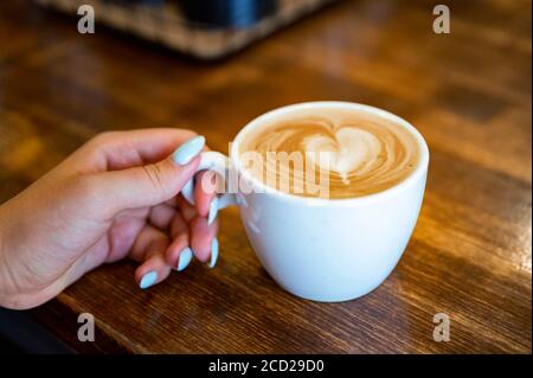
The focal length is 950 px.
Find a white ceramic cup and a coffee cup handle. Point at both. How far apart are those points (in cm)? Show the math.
White ceramic cup: pixel (325, 225), depth ≈ 44.3 cm
Coffee cup handle: pixel (218, 168), depth ≈ 47.9 cm
Difference across the image ≈ 5.8 cm
Depth difference = 47.9 - 44.3 = 3.6 cm
Distance = sqrt(difference across the image^2 + depth difference^2) = sqrt(5.8^2 + 3.6^2) = 6.8 cm
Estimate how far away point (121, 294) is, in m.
0.502
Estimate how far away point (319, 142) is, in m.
0.489
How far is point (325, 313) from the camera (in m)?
0.488
